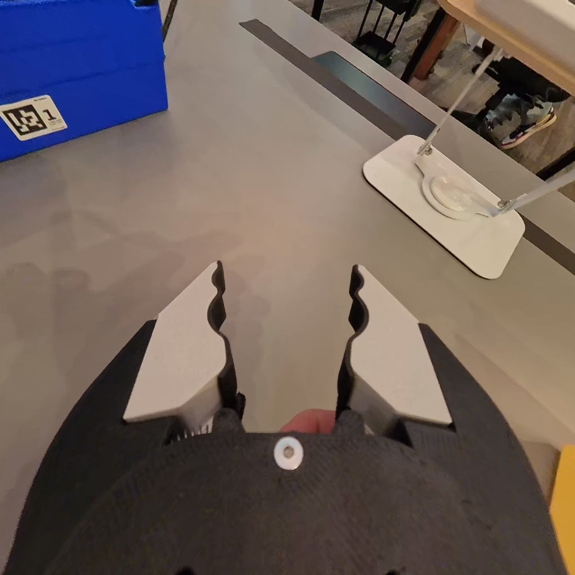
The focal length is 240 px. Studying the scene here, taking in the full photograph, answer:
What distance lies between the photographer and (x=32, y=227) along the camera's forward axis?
0.206m

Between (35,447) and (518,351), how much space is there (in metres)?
0.429

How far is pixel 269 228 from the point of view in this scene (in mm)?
261

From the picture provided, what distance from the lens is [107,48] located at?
0.219 meters

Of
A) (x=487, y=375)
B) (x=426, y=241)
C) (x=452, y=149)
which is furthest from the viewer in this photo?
(x=452, y=149)

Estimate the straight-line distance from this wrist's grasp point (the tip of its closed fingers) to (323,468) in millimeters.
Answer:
117

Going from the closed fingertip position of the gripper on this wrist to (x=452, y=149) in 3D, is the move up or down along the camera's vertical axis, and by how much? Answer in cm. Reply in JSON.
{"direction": "up", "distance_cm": 22.0}

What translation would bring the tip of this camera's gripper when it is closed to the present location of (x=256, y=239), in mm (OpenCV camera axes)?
(-33, -36, 99)

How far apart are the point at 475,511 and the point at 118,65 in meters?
0.373

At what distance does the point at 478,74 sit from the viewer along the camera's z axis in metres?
0.235

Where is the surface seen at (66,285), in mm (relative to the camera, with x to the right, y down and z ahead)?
(-177, -2, 193)

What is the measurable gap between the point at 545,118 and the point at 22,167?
2.653 metres

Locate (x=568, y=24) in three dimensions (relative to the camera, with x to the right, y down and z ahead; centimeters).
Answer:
(19.9, -18.6, 17.1)

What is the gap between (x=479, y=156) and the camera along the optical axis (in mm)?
421

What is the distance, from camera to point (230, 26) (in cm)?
41.4

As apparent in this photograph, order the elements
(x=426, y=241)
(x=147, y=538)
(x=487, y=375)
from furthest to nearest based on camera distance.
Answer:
1. (x=426, y=241)
2. (x=487, y=375)
3. (x=147, y=538)

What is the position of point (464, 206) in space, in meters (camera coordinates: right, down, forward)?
(0.245, -0.112, 0.333)

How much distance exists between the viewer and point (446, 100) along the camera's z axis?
2041mm

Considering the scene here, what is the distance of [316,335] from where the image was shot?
0.731 feet

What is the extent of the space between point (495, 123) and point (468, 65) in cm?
159.5

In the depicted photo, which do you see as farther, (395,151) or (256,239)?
(395,151)

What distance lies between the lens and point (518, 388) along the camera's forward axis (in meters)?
0.246

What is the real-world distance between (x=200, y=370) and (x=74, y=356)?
168mm

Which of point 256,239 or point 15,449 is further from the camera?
point 256,239

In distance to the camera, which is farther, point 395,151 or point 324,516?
point 395,151

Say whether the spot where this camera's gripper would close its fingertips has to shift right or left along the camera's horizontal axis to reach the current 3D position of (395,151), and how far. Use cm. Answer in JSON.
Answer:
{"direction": "right", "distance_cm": 16.2}

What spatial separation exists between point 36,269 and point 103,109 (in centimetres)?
17.8
